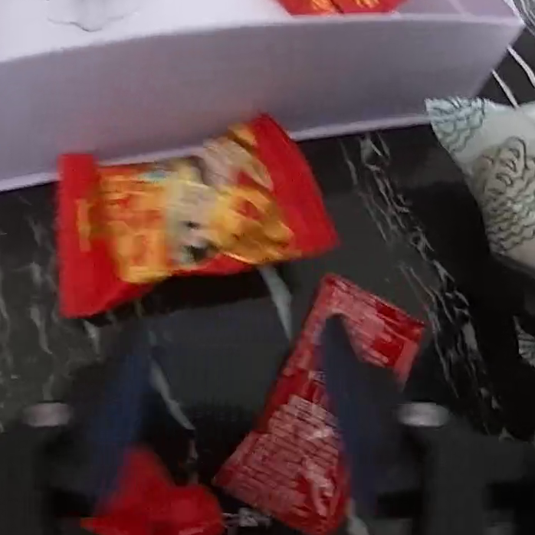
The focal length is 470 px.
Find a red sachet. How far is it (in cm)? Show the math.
Position in the image: (237, 205)
Edges: (58, 240), (311, 171)
Span in pixels = sqrt((311 - 58)^2 + (240 - 171)^2) = 262 px
Actual span ≈ 8.1 cm
Depth = focal length * actual span / span in pixels = 470 * 8.1 / 262 = 14.5 cm
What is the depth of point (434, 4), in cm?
19.3
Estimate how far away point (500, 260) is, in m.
0.138
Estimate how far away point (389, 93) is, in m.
0.167
